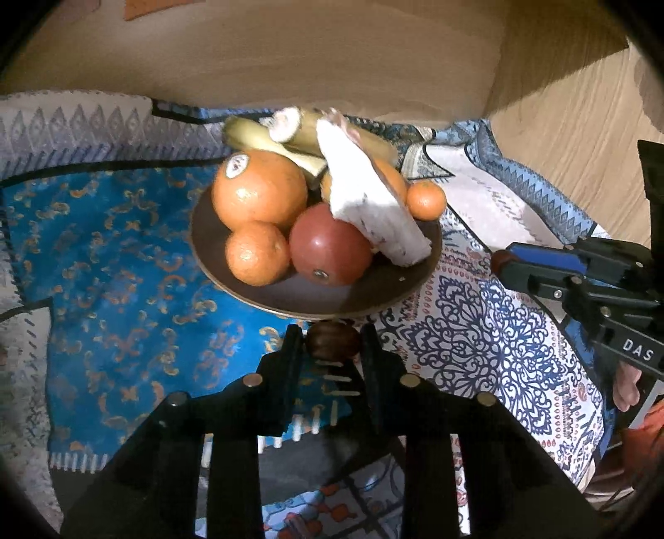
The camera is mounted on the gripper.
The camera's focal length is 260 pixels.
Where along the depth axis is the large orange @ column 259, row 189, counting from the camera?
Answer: 14.0 centimeters
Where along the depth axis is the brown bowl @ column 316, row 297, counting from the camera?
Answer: 14.7 centimeters
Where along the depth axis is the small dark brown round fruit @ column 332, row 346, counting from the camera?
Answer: 11.5 centimeters
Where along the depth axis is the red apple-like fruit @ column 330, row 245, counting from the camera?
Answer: 13.0 centimeters
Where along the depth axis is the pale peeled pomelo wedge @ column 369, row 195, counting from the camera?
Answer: 11.7 centimeters
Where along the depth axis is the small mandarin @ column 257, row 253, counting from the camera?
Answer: 12.9 centimeters
